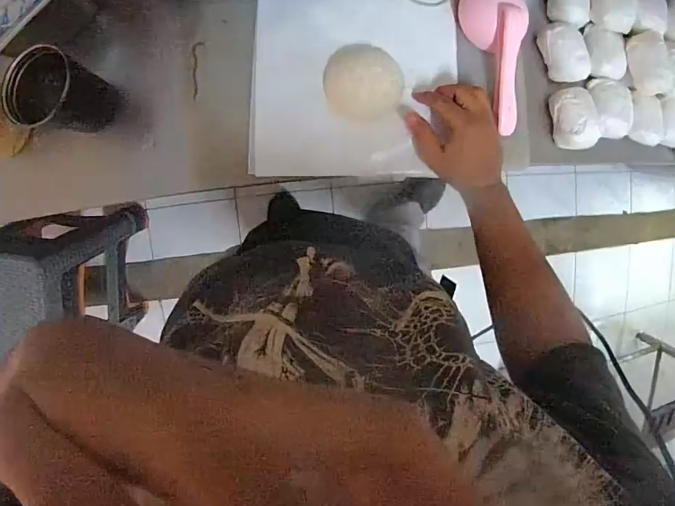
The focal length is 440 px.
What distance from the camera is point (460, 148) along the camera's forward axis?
1.552 feet

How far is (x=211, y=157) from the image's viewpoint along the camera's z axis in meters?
0.53

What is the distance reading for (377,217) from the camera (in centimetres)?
127.9

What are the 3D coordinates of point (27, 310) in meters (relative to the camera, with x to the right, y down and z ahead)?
(-0.669, 0.122, 0.769)

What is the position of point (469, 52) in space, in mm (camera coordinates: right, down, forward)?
(169, -260, 510)

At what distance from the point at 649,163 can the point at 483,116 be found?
1376 mm

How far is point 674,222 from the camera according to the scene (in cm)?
159.2

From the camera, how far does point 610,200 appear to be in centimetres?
143.0

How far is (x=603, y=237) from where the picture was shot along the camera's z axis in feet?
5.06

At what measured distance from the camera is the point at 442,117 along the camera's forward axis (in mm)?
479

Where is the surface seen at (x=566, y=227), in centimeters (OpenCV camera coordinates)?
(86.3, -9.6, 150.2)

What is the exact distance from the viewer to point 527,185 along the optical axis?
1376 millimetres

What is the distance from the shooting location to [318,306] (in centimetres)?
35.4
